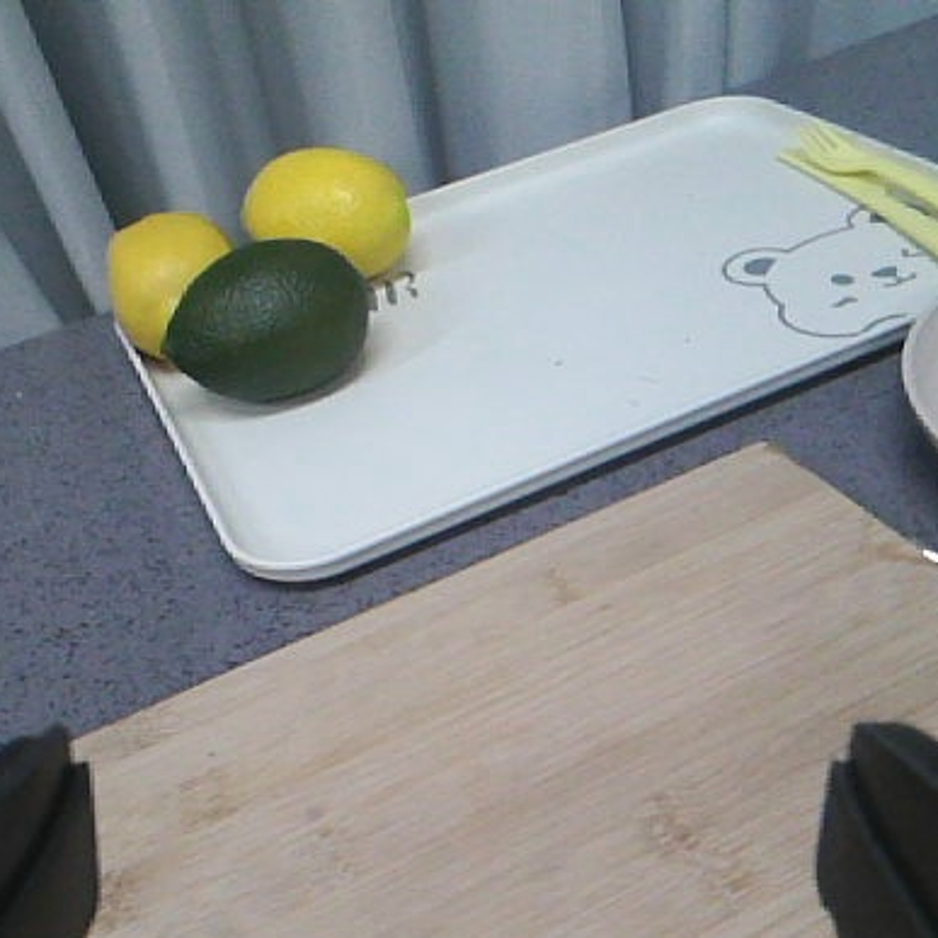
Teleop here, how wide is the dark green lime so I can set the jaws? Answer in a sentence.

In reality, the dark green lime is 0.079 m wide.

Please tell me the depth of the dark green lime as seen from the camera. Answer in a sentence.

Judging by eye, the dark green lime is 0.469 m from the camera.

